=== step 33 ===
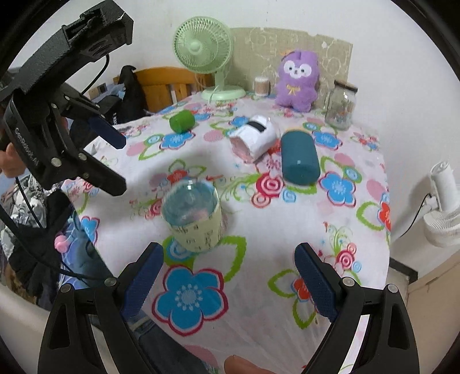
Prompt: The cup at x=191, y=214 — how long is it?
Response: 8.7 cm.

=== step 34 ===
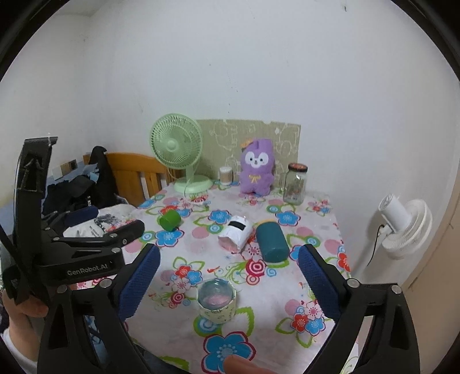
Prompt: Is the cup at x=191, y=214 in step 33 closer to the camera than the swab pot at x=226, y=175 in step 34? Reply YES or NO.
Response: YES.

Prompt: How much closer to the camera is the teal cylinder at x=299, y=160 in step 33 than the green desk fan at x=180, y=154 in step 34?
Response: 36.4 cm.

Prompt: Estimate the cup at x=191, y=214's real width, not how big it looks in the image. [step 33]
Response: 5.8 cm.

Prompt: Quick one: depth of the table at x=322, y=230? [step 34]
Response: 48.8 cm.

